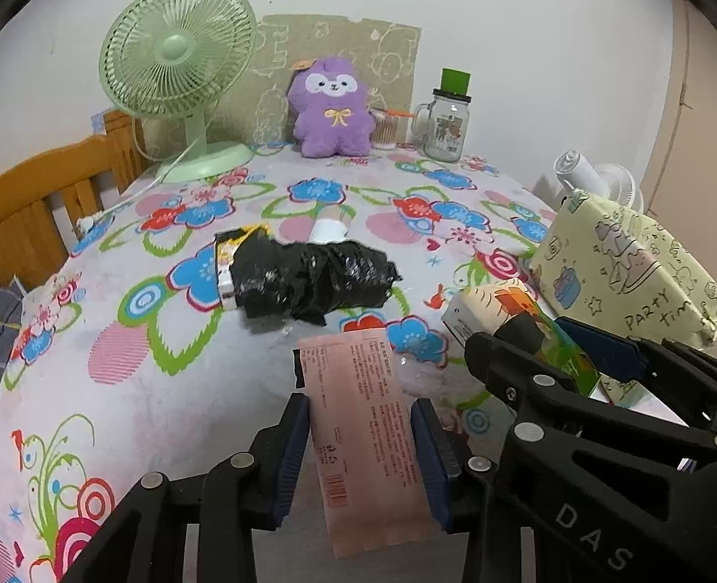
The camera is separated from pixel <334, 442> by 0.106 m.
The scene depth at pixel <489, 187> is 0.462 m.
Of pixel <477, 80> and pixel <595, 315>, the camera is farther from pixel <477, 80>.
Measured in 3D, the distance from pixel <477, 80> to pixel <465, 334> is 0.718 m.
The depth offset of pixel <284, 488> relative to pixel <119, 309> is -0.125 m.
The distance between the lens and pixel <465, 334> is 0.129 m.
